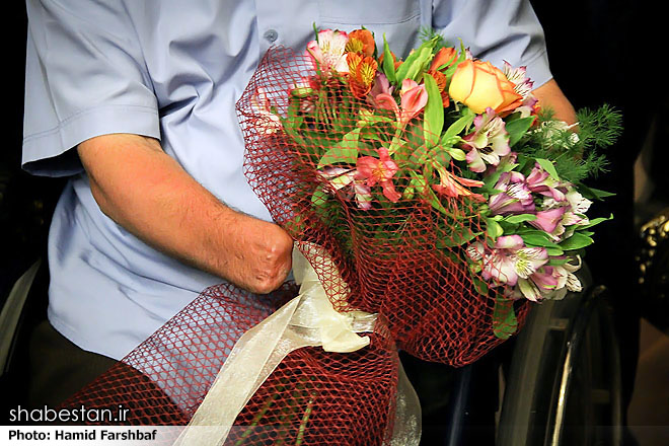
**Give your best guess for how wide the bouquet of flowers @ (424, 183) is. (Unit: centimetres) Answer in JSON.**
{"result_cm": 31.6}

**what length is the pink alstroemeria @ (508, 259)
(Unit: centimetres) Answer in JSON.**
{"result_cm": 6.2}

